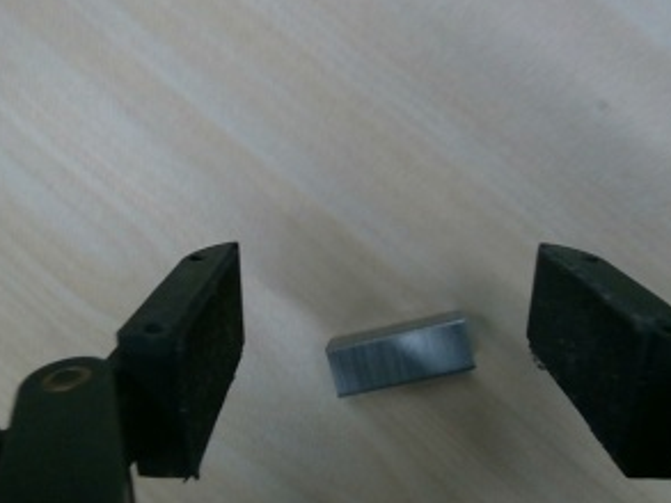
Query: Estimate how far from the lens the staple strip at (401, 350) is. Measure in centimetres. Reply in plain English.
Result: In this image, the depth of the staple strip at (401, 350) is roughly 11.9cm.
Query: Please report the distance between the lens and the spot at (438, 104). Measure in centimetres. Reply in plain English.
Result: The range from the camera to the spot at (438, 104) is 12.5cm.
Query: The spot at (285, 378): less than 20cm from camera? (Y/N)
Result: Y
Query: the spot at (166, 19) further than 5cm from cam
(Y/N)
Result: Y
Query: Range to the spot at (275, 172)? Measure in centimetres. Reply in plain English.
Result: The spot at (275, 172) lies at roughly 13.3cm from the camera.
